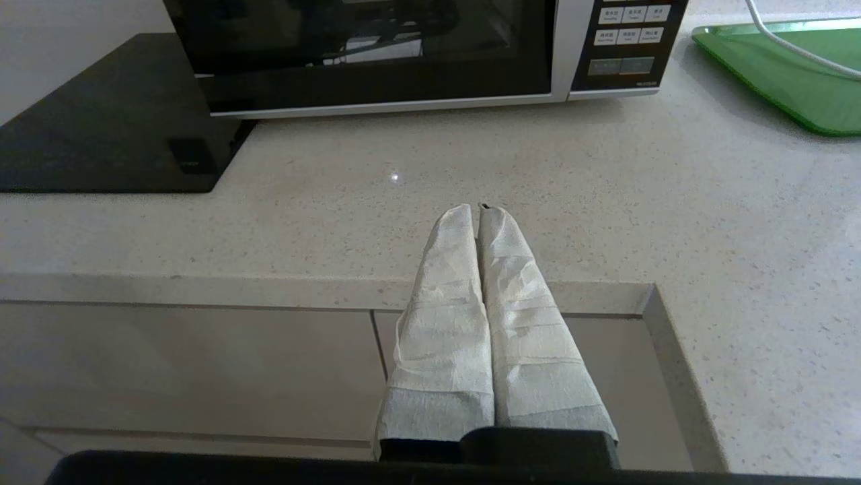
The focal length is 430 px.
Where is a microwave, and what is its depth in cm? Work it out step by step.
Pixel: (294, 58)
Endpoints: (188, 59), (667, 59)
Size in the image = 667 − 188 = 479 px
Physical size ≈ 48.0 cm
Depth = focal length × physical size / size in the image = 430 × 48.0 / 479 = 43.1 cm
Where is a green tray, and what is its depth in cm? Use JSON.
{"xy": [817, 95], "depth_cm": 46.2}
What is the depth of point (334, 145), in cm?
44.3
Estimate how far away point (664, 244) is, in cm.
33.7
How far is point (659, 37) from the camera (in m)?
0.422
